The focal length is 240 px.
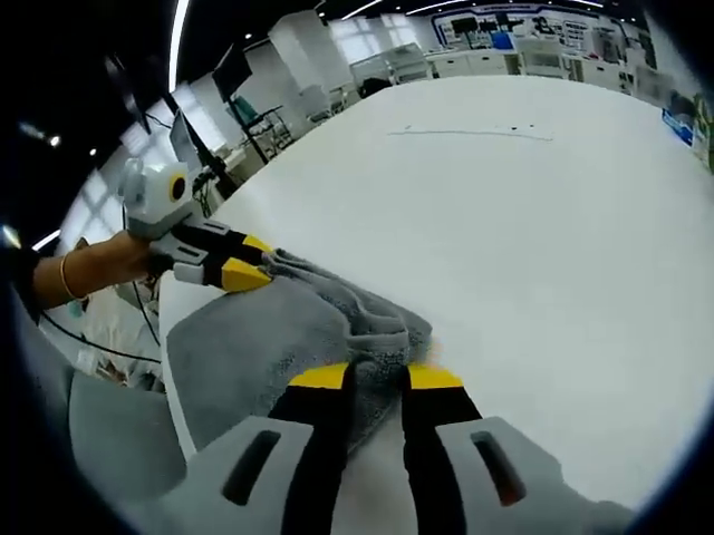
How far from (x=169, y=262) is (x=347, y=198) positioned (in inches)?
8.70

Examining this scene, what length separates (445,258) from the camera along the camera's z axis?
6.90 inches

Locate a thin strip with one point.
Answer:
(469,133)

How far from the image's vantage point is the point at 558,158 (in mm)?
193

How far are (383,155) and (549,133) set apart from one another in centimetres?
26.5

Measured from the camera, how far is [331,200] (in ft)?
1.002

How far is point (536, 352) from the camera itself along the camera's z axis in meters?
0.105

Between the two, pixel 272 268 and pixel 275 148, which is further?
pixel 275 148

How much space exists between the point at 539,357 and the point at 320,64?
15.464 feet

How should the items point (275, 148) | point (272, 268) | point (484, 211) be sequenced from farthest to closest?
point (275, 148)
point (272, 268)
point (484, 211)

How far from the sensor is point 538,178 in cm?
18.7

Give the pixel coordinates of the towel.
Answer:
[257, 344]

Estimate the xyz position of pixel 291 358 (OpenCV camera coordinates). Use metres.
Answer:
(-0.051, 0.064, 0.140)

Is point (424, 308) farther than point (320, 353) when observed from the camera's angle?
Yes

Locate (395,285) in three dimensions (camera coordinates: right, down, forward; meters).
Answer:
(0.019, 0.019, 0.177)

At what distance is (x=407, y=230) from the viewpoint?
0.693ft

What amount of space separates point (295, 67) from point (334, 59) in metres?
0.752

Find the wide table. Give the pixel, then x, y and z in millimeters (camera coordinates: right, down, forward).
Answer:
(536, 245), at (125, -11, 147)

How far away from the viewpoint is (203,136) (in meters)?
3.110

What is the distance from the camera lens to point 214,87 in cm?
285.5
